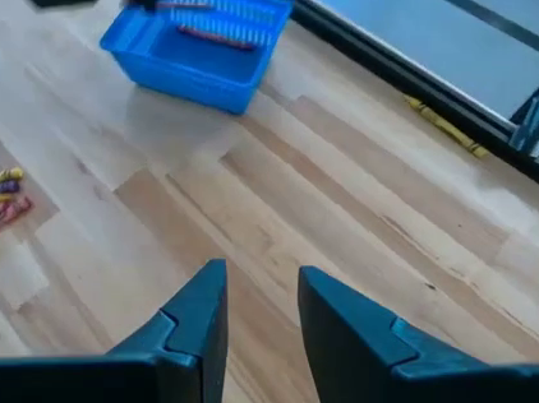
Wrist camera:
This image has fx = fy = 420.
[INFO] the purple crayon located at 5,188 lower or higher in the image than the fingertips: higher
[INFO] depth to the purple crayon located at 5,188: 38 cm
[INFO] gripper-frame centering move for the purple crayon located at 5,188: left by 22 cm; down by 6 cm
